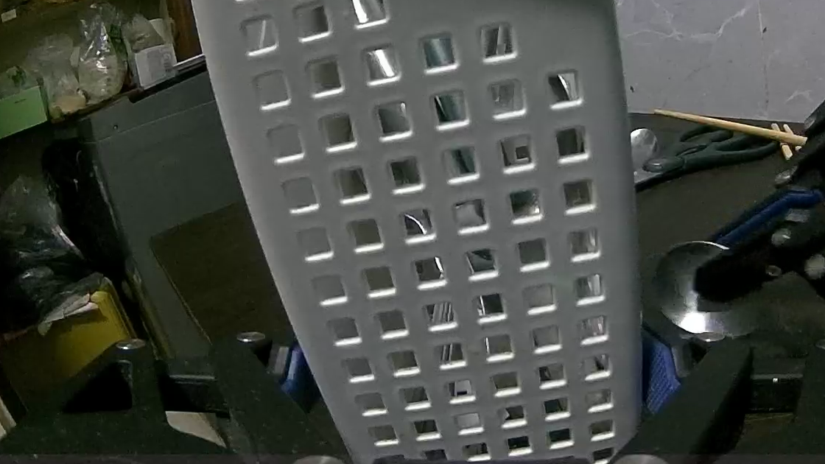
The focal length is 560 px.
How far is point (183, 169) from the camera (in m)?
1.050
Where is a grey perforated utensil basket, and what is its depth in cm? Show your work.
Location: (419, 88)
Edge pixels: (240, 181), (630, 157)
Size in pixels = sqrt((630 - 240)^2 + (181 - 157)^2) = 391 px
Physical size ≈ 6.2 cm
Depth = focal length * physical size / size in pixels = 560 * 6.2 / 391 = 8.9 cm
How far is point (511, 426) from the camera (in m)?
0.100
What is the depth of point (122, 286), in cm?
130.8
